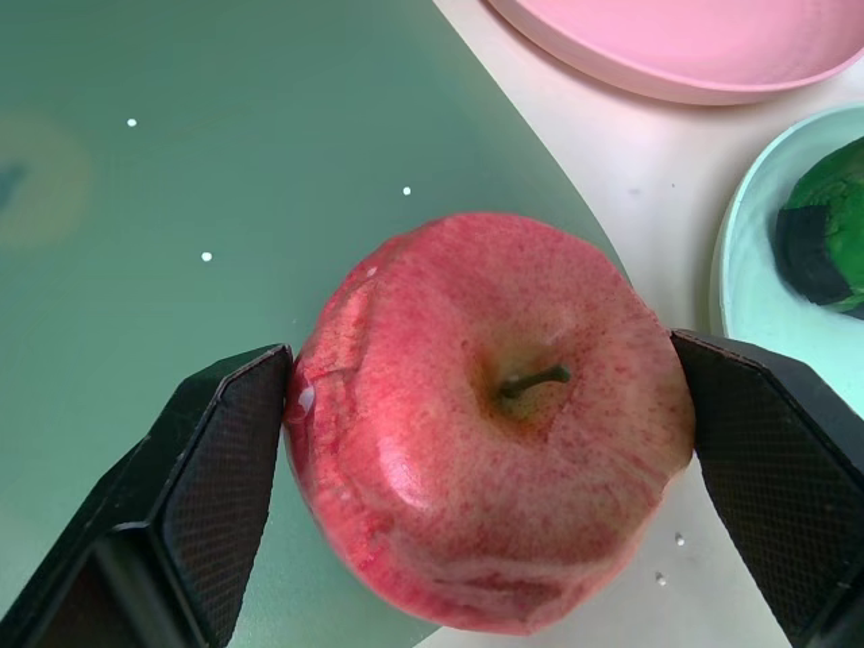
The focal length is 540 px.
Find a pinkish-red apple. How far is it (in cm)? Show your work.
Position in the image: (493, 420)
Edge pixels: (356, 267), (614, 576)
Size in pixels = sqrt((614 - 356)^2 + (576 - 267)^2) = 403 px
Real size ≈ 6.2 cm
Depth = focal length * real size / size in pixels = 540 * 6.2 / 403 = 8.3 cm
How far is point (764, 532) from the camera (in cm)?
7.2
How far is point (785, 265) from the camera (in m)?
0.188
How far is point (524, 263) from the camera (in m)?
0.093
